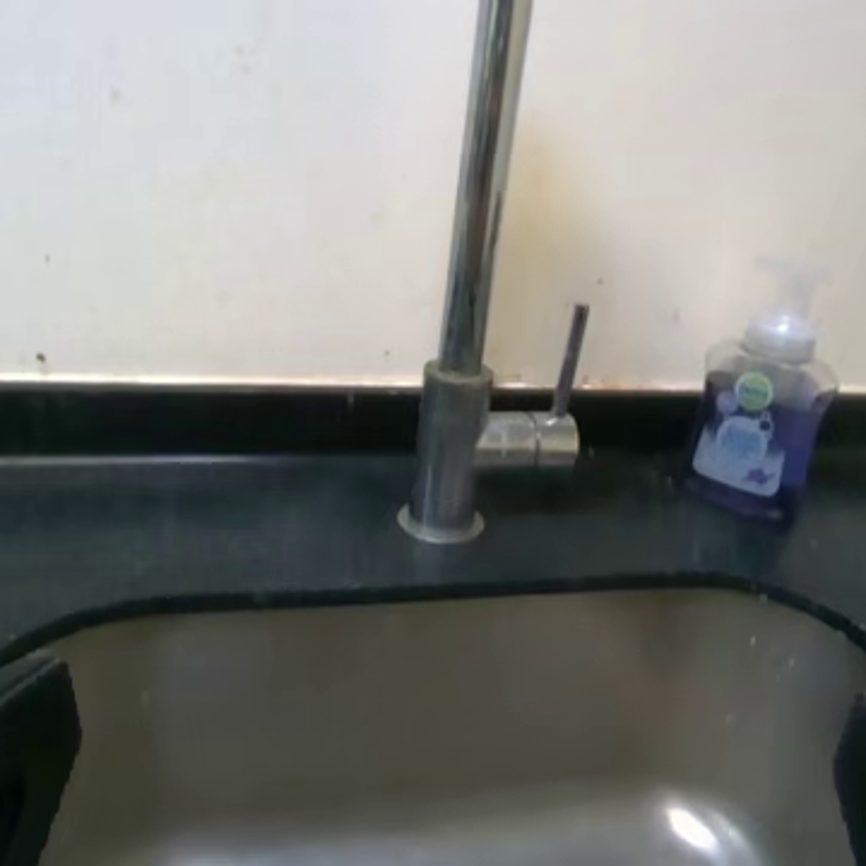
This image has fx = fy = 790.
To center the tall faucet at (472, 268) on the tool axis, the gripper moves 0.2 cm to the right and 3.4 cm down.
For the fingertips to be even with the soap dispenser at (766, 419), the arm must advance 36.5 cm.
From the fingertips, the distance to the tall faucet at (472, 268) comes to 31.7 cm.
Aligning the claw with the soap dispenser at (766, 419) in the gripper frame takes 18.3 cm to the right and 14.2 cm down.
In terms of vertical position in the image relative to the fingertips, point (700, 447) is further up.
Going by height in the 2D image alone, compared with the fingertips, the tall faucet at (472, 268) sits higher.
